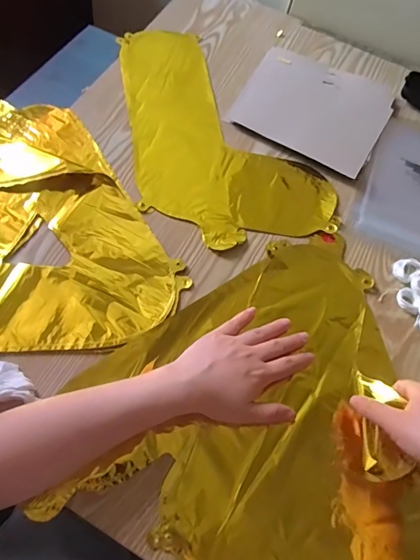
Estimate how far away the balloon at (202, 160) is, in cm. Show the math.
Endpoints: (123, 36), (306, 236)
Actual size: about 38.4 cm
Size in pixels = sqrt((306 - 123)^2 + (236 - 36)^2) = 271 px
Focal length: about 430 px
Distance from the camera = focal length * actual size / size in pixels = 430 * 38.4 / 271 = 60.9 cm
